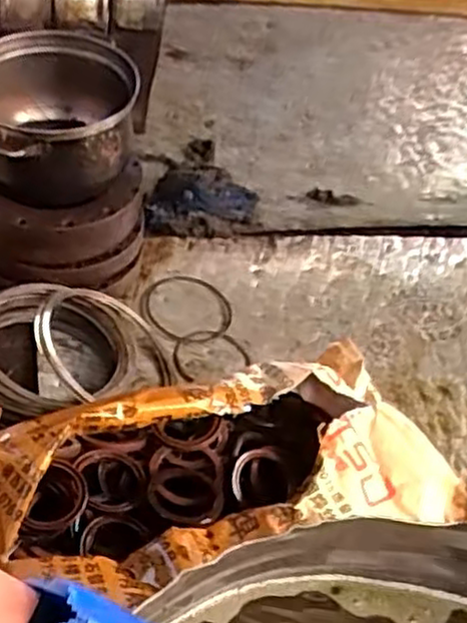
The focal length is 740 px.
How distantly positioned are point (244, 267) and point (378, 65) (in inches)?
21.66

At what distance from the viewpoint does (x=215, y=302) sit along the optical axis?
1.07 meters

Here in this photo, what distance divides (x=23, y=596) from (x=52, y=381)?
22.87 inches

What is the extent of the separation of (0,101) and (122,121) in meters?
0.24

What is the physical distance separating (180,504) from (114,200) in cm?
38.8

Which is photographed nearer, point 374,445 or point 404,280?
point 374,445

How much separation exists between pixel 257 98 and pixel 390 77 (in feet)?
0.75

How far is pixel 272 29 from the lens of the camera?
1529 millimetres

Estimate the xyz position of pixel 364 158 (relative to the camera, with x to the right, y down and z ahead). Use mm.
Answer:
(204, -238, 1352)

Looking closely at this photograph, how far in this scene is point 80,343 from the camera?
0.95 metres

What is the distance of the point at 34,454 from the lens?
70.2cm

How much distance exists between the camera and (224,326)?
104.8 centimetres

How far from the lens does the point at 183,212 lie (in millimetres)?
1139

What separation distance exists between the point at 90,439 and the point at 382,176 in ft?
2.44

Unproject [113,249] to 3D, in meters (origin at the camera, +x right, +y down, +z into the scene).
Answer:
(-0.156, -0.076, 0.970)

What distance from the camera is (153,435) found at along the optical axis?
0.80m

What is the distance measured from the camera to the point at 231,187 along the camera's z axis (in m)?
1.18

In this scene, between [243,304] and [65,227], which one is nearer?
[65,227]

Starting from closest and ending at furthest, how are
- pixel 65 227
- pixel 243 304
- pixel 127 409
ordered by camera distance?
pixel 127 409 → pixel 65 227 → pixel 243 304

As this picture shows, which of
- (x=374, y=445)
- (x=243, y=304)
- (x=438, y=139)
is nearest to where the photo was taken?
(x=374, y=445)

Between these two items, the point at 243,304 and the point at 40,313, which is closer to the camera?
the point at 40,313

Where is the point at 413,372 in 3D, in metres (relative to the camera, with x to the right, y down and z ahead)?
(0.239, 0.089, 1.067)

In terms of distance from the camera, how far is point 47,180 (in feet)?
2.98
